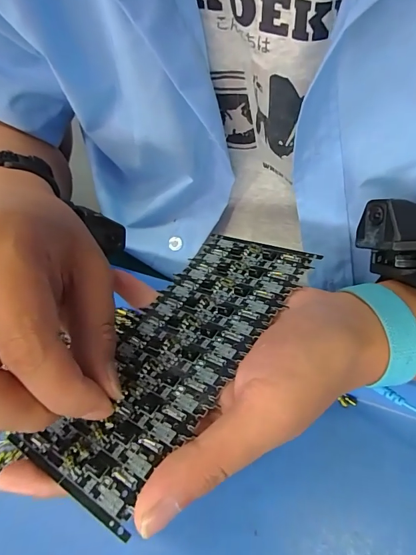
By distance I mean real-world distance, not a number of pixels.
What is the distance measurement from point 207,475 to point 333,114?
0.674 feet

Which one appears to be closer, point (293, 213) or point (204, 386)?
point (204, 386)

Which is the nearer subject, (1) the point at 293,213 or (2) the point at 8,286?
(2) the point at 8,286

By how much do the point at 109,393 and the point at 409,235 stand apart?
0.555ft

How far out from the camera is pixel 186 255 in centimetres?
32.3

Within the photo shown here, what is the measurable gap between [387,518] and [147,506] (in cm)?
16.0

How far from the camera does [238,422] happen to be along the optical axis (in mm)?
144

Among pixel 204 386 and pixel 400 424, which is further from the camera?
pixel 400 424

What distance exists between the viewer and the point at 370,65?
0.677 ft

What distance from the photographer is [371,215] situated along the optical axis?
0.21m

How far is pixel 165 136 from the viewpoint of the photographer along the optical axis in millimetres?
273

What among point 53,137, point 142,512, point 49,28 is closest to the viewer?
point 142,512

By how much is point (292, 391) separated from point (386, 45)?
18.2cm

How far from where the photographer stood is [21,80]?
1.011 ft

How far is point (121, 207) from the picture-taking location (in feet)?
1.19

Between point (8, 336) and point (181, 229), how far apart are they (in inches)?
7.87

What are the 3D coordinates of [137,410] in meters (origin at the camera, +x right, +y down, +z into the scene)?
(-0.032, 0.062, 0.178)

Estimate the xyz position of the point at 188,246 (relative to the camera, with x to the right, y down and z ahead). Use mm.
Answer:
(-14, -24, 324)

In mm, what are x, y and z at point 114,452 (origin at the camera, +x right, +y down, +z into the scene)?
(-39, 76, 166)

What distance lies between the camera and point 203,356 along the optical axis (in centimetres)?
19.2

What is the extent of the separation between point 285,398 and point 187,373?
2.28 inches

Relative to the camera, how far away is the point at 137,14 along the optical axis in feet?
0.66

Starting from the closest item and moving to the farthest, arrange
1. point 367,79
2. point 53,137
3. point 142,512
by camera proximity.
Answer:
point 142,512 < point 367,79 < point 53,137
